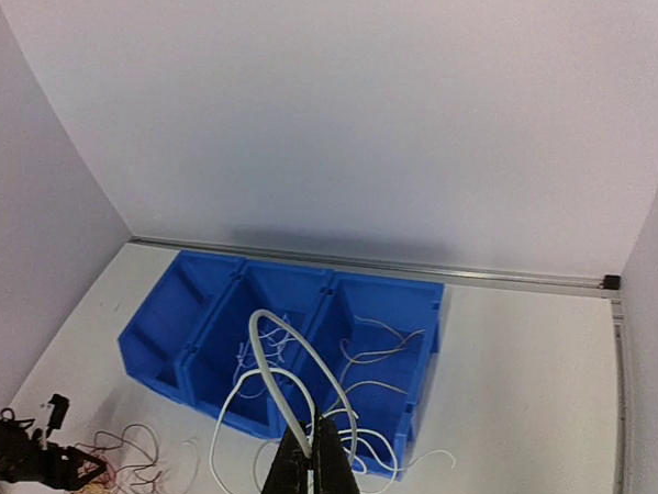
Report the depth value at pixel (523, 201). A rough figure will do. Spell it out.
fifty centimetres
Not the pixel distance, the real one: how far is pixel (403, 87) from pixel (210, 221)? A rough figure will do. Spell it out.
fifty-two centimetres
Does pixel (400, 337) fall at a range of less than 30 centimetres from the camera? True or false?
false
